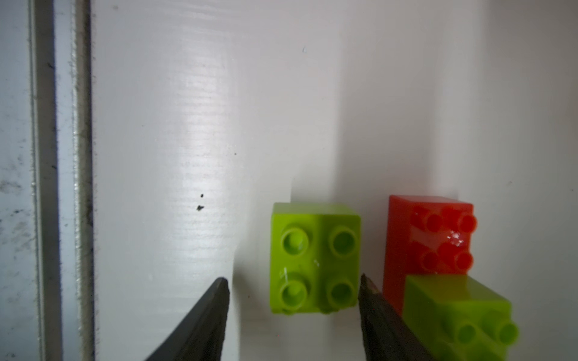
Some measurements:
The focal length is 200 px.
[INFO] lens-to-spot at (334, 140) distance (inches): 4
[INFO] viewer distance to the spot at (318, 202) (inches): 4
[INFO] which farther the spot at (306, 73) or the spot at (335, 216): spot at (306, 73)
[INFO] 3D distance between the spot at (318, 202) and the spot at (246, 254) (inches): 2
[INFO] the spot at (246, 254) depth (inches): 4
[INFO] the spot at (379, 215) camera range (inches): 4
